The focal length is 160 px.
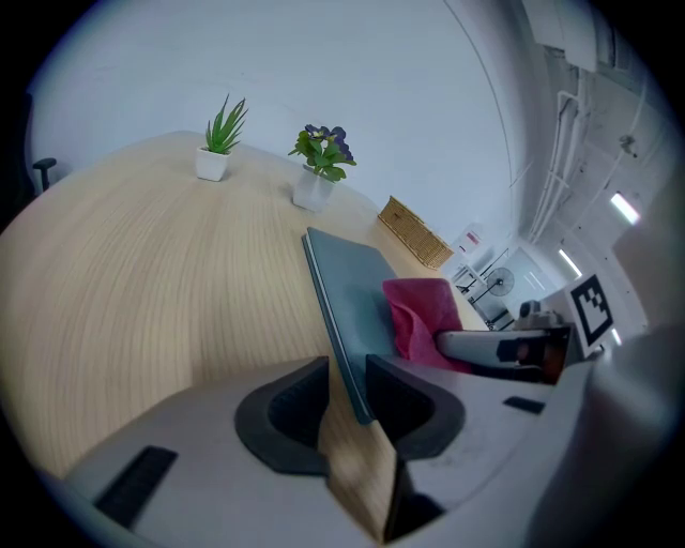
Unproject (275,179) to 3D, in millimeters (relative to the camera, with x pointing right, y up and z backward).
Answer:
(-163, 231, -342)

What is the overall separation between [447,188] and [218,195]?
1.66m

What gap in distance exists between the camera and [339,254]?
212 millimetres

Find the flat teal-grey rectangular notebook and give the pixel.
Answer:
[348,282]

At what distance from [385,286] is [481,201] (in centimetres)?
230.6

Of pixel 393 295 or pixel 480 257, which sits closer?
pixel 393 295

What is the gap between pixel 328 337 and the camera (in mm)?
131

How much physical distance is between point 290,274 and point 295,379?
0.11 metres

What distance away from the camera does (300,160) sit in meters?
0.71

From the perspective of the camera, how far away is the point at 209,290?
101 mm

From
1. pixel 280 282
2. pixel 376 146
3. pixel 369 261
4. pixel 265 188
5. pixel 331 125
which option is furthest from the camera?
pixel 376 146

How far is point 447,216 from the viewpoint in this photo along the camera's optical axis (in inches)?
58.36

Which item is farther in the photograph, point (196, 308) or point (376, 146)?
point (376, 146)

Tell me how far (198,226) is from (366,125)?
38.18 inches

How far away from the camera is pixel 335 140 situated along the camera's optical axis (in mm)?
215

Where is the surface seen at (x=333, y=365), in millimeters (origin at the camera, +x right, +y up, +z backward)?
(-7, -71, -115)

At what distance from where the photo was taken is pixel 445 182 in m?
1.14

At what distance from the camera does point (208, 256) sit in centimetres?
11.8
